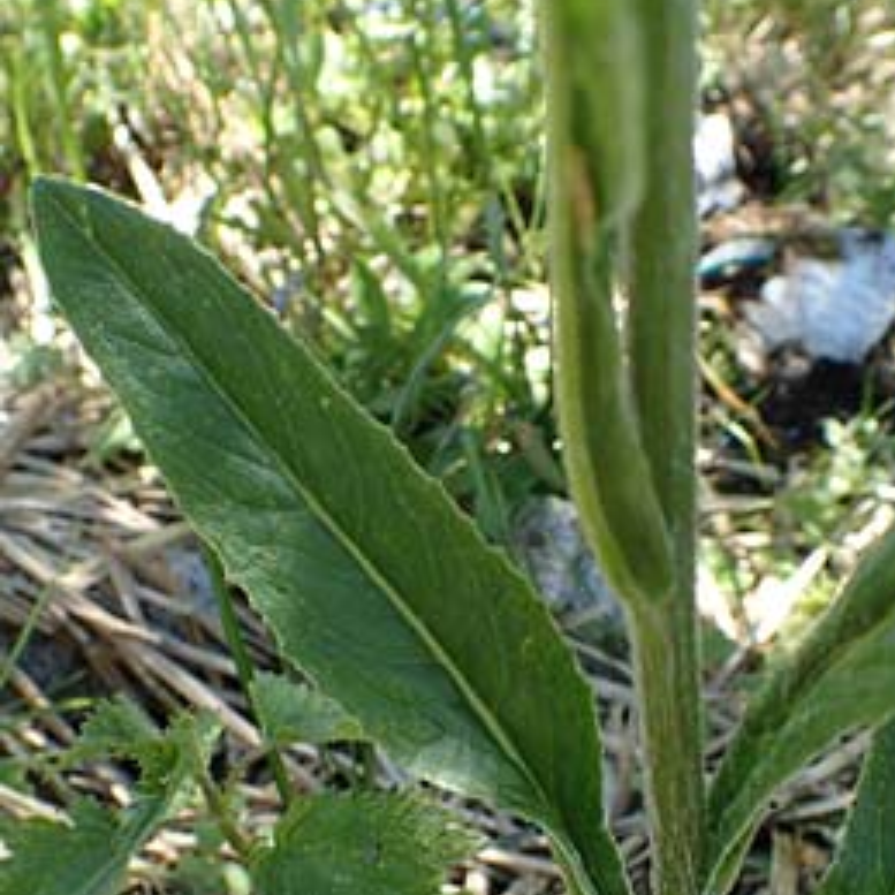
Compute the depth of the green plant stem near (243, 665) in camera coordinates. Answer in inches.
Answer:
Around 21.3 inches
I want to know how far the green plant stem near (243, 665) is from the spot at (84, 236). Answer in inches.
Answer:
Around 3.5 inches
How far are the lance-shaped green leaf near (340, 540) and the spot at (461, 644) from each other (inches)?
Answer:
Around 1.0 inches
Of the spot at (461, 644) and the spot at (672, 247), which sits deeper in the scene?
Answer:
The spot at (461, 644)
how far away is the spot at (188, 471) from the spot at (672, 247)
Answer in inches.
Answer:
Around 4.4 inches
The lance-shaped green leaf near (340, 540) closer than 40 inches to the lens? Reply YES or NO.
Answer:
YES
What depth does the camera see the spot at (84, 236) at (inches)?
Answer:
Around 19.1 inches
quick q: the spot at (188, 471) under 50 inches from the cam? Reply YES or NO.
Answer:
YES
